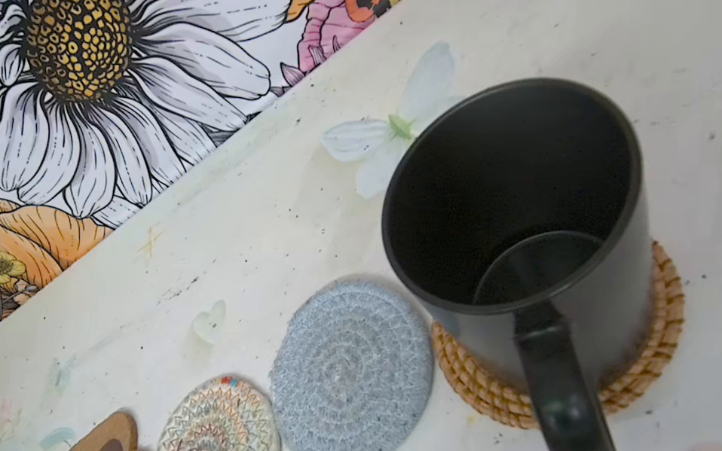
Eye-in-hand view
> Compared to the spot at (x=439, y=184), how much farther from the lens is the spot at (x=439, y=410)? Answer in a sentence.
The distance from the camera to the spot at (x=439, y=410) exceeds that to the spot at (x=439, y=184) by 3.7 cm.
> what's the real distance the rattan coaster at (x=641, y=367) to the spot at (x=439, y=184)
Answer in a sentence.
The distance from the rattan coaster at (x=641, y=367) to the spot at (x=439, y=184) is 11.0 cm.
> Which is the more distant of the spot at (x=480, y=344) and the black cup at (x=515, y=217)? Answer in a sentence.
Of the pair the spot at (x=480, y=344) and the black cup at (x=515, y=217), the one farther out is the black cup at (x=515, y=217).
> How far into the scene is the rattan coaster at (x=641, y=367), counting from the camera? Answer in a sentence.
The estimated depth of the rattan coaster at (x=641, y=367) from the camera is 21.9 cm.
